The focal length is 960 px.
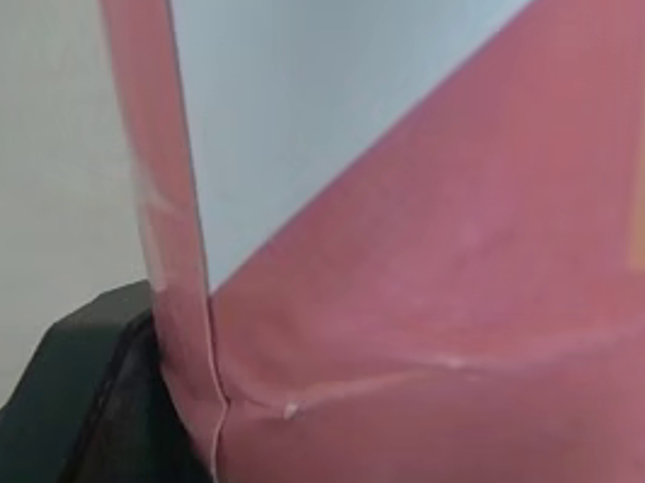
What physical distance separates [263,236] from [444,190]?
1.1 centimetres

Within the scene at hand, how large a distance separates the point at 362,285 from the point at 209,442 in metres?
0.018

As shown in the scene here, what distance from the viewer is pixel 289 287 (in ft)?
0.188

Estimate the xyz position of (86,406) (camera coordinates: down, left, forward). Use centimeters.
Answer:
(1.1, 1.6, 6.7)

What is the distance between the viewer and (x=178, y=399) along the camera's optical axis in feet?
0.229

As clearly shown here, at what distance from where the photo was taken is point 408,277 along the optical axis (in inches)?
2.15

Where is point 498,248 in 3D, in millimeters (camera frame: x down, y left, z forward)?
(0, -10, 53)

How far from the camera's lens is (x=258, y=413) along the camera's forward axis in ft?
0.200

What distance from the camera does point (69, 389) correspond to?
6.9 centimetres

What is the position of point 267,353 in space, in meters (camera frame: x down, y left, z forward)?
(0.007, 0.003, 0.059)

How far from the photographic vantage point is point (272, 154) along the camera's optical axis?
0.055 metres

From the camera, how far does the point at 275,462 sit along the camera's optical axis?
6.1cm

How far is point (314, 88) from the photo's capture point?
0.176 feet

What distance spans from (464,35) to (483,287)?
0.046 ft

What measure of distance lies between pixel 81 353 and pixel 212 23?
1.13 inches

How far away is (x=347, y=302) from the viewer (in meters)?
0.056
